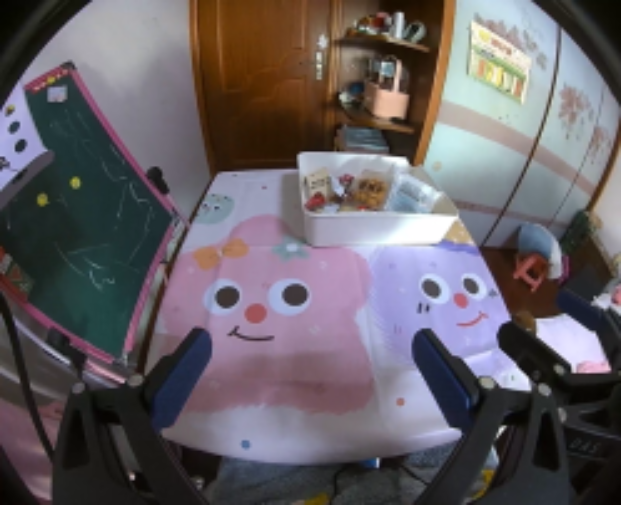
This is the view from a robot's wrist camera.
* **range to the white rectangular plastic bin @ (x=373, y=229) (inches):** 16.3
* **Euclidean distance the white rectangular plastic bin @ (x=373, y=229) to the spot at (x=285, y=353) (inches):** 10.1
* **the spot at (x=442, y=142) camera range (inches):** 34.5
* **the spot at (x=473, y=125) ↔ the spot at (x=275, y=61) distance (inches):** 46.1
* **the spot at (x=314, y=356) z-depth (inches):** 12.5
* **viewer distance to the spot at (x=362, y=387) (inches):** 11.3
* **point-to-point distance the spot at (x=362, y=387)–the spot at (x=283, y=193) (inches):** 18.0
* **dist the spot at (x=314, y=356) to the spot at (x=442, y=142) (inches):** 42.5
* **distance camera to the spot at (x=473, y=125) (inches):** 30.6
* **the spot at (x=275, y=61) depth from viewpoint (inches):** 41.7
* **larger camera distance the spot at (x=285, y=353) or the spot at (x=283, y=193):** spot at (x=283, y=193)
